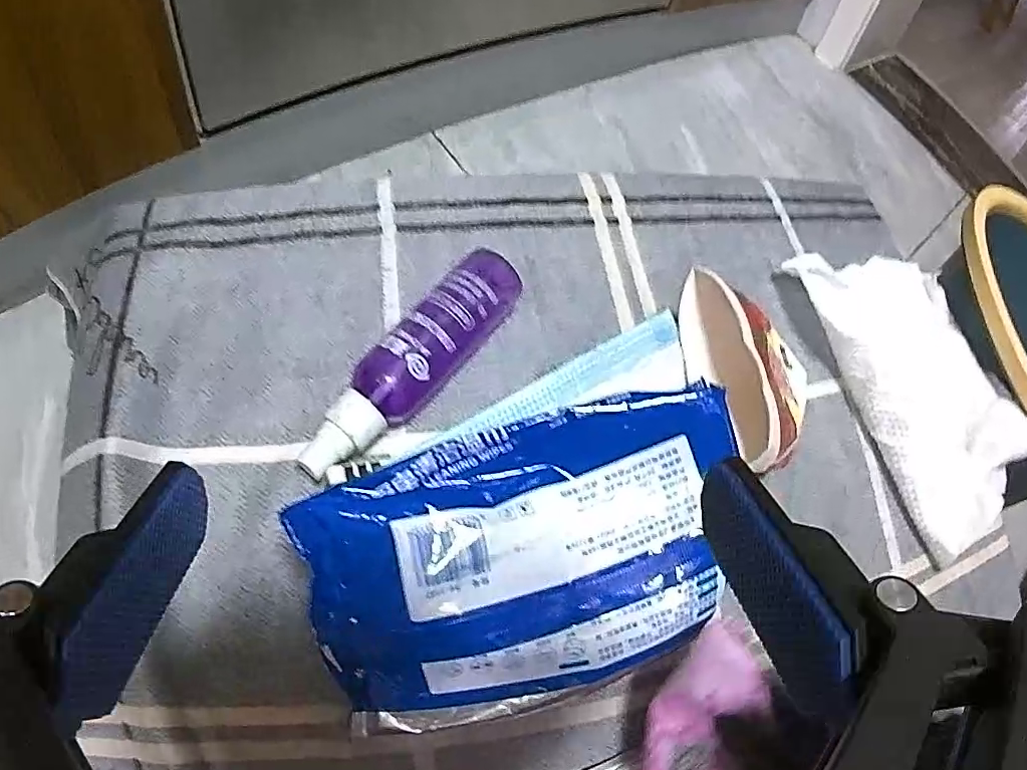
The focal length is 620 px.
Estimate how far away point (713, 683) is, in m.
0.17
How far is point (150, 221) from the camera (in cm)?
31.3
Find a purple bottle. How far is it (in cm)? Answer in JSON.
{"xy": [464, 308], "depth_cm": 26.8}
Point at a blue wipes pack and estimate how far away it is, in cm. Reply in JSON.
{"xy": [536, 553], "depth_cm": 19.9}
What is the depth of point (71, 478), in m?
0.23
